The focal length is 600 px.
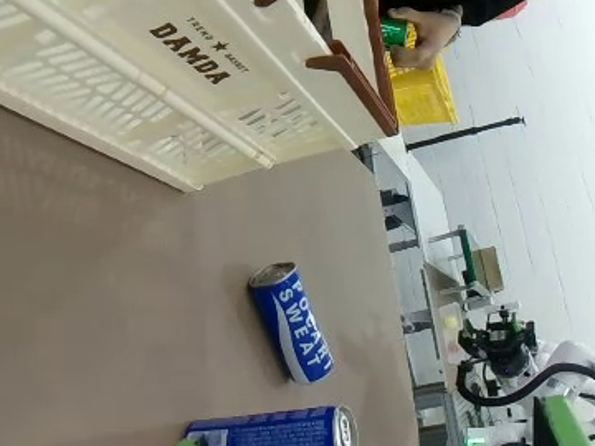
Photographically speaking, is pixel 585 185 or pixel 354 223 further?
pixel 585 185

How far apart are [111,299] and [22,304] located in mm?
88

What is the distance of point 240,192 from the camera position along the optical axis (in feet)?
2.19

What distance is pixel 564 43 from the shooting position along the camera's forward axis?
3698mm

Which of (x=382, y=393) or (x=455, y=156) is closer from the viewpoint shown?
(x=382, y=393)

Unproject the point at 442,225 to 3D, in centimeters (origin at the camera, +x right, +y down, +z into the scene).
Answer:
(83.1, 1.2, 339.5)

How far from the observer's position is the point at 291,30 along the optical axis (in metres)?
0.33

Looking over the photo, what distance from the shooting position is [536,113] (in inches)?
148.67

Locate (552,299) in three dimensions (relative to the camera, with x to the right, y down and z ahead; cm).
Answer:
(163.7, 49.0, 360.4)

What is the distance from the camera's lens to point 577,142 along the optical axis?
360.8cm

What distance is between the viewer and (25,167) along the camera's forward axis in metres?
0.37

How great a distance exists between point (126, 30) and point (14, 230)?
141 mm

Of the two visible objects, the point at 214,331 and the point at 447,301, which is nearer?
the point at 214,331

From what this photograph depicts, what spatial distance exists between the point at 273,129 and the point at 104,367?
0.21 meters

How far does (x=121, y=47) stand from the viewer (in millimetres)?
320

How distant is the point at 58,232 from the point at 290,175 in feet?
1.54

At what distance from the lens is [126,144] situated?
439mm

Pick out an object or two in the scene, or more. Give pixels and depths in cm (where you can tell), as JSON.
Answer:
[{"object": "green can", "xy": [397, 33]}, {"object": "cream Shopping basket", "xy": [25, 40], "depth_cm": 29.4}]
